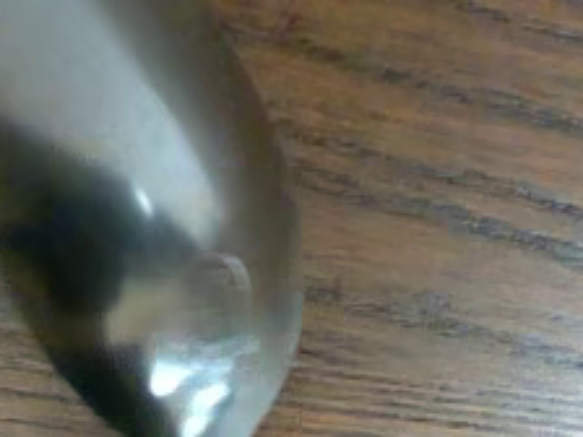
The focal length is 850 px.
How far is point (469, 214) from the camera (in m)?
0.076
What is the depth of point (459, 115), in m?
0.073
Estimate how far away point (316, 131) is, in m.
0.073
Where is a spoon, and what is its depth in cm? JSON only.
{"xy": [128, 159], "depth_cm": 7.0}
